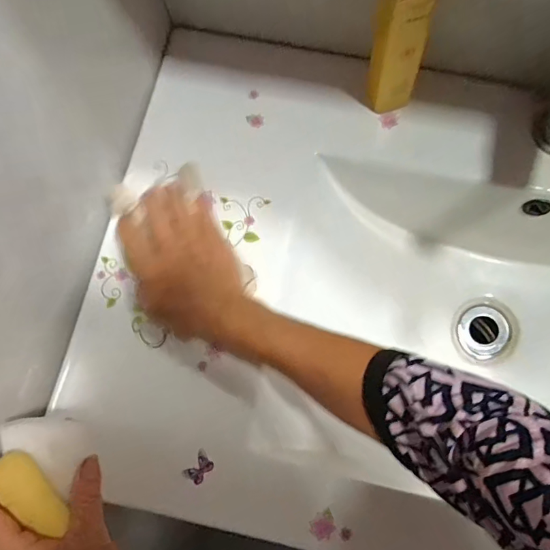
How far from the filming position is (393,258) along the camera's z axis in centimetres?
50.9

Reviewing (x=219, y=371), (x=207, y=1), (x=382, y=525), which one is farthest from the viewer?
(x=207, y=1)

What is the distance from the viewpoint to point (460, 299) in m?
0.529

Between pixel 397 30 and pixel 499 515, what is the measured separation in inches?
13.77

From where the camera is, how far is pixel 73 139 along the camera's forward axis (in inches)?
15.65

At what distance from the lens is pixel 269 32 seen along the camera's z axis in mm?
486

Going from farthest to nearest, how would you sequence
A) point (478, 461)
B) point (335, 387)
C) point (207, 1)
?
point (207, 1)
point (335, 387)
point (478, 461)

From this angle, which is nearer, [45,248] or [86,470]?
[86,470]

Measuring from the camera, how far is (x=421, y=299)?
51.4 centimetres

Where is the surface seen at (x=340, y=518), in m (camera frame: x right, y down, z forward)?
(0.054, 0.199, 0.349)

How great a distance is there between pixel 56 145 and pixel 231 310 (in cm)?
18.9

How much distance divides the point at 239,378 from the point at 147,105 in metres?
0.290

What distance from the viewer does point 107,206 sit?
44.5cm

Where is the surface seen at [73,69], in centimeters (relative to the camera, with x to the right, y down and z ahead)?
(-15.5, -15.6, 38.3)

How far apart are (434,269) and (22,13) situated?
433 millimetres

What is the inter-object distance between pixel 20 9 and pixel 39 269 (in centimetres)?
17.4

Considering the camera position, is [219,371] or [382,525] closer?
[382,525]

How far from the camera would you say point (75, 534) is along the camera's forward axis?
292 millimetres

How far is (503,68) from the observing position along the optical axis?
1.408 feet

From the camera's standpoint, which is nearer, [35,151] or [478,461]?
[478,461]

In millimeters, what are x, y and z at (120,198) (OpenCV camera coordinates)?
(-144, -69, 449)

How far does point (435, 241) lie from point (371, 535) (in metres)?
0.327

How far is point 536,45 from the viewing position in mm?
397
